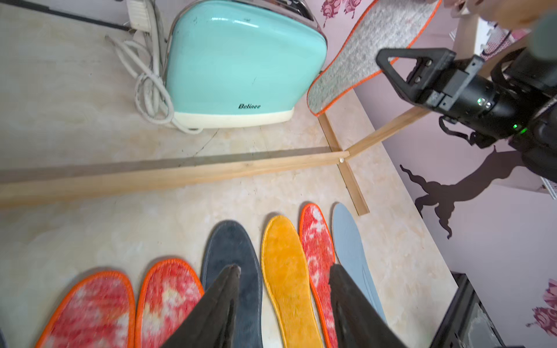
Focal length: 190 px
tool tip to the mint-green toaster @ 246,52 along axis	21 cm
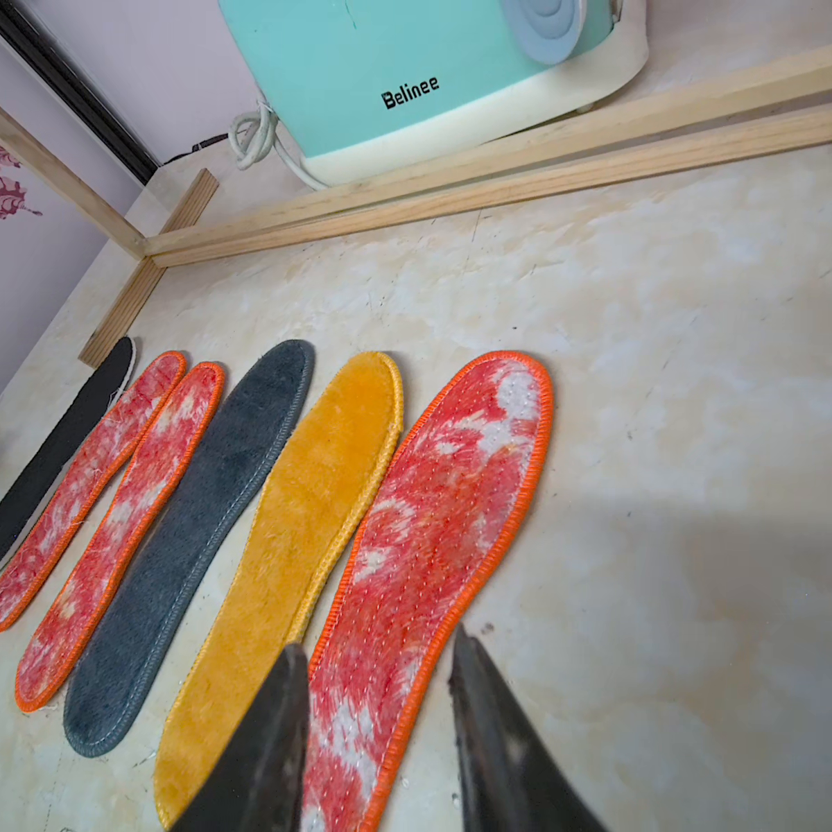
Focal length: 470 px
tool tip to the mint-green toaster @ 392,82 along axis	32 cm
